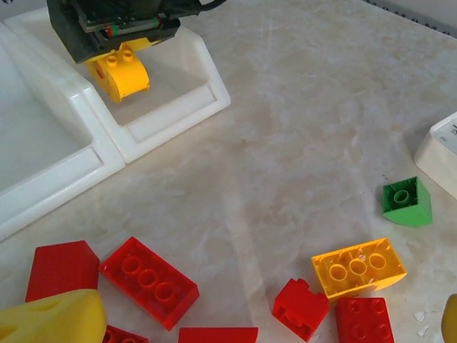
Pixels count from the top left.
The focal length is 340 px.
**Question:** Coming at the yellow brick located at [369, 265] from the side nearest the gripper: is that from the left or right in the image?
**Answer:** left

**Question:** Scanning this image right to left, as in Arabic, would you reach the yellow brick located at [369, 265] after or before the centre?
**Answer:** before

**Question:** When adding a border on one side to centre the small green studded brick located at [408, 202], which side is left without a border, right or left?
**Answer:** left

